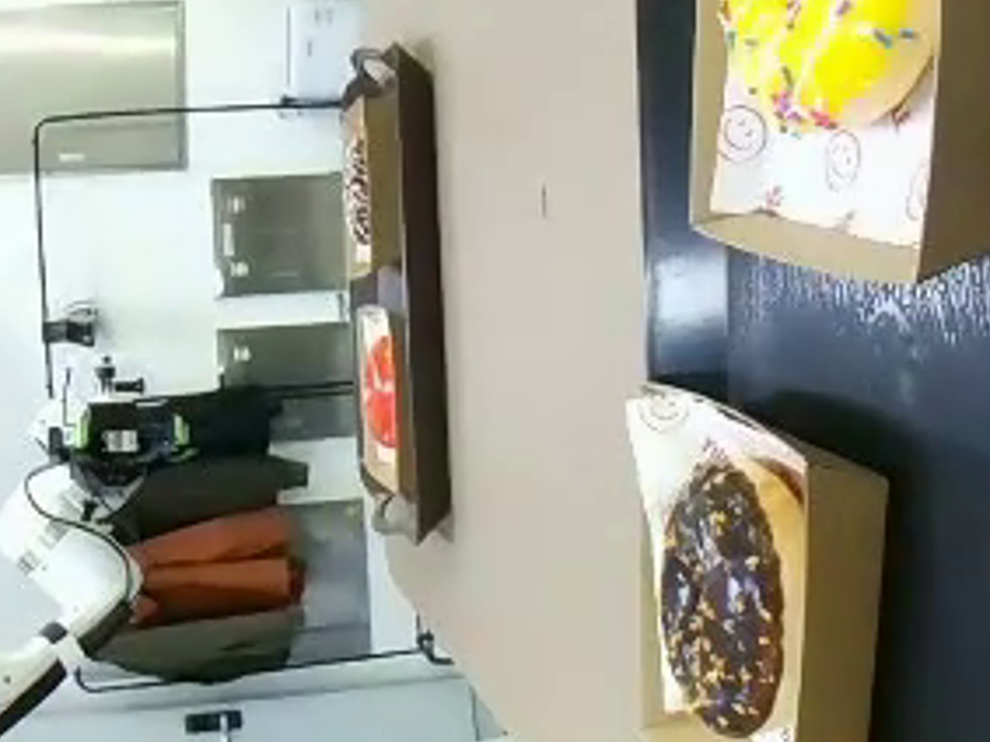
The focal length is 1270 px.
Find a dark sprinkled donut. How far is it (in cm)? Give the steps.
Pixel: (722, 572)
Edges: (720, 456), (720, 729)
Apparent size = 729 - 456 = 273 px
Physical size ≈ 9.3 cm
Distance = focal length × physical size / apparent size = 1270 × 9.3 / 273 = 43.3 cm
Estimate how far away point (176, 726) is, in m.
4.346
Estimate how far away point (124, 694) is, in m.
4.272
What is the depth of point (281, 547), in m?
4.234
